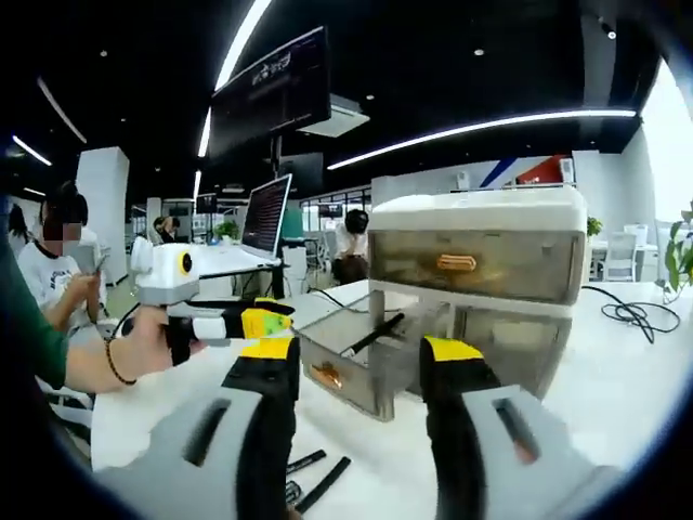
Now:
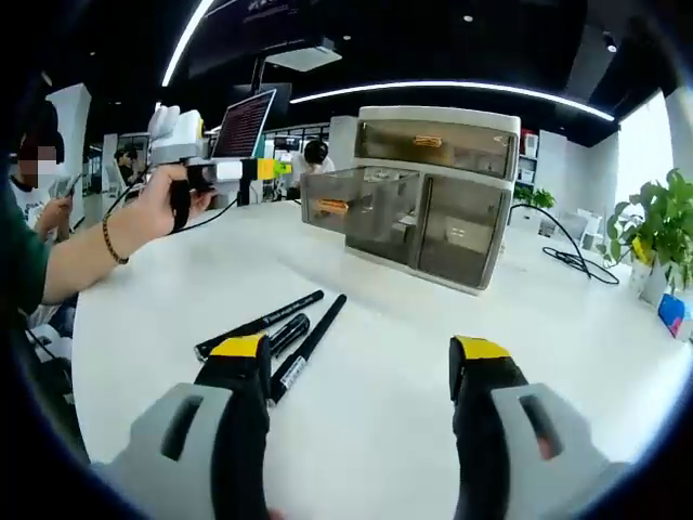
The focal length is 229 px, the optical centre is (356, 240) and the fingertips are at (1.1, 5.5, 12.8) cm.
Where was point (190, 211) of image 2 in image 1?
[190, 348]
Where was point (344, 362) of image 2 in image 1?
out of view
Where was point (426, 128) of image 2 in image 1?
[453, 238]
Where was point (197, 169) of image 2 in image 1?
[176, 320]
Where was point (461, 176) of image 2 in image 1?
[504, 306]
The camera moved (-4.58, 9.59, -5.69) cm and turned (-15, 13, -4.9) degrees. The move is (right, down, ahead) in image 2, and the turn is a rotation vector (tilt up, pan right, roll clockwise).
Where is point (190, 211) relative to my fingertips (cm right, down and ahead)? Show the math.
In image 1: (190, 348)
Lens distortion: too large to triangulate
Estimated depth ≈ 21.9 cm
Right of the camera ≈ -19.9 cm
Down from the camera ≈ -3.5 cm
Offset = (right, down, depth) - fingertips = (-19.9, -3.5, 21.9) - (1.1, 5.5, 12.8) = (-21.0, -9.0, 9.1) cm
Between the fingers? no
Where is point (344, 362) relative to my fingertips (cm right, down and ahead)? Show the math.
In image 1: out of view, so can't triangulate
Estimated depth ≈ 15.3 cm
Right of the camera ≈ -0.9 cm
Down from the camera ≈ 9.0 cm
Offset = (right, down, depth) - fingertips = (-0.9, 9.0, 15.3) - (1.1, 5.5, 12.8) = (-2.0, 3.5, 2.5) cm
Between the fingers? no
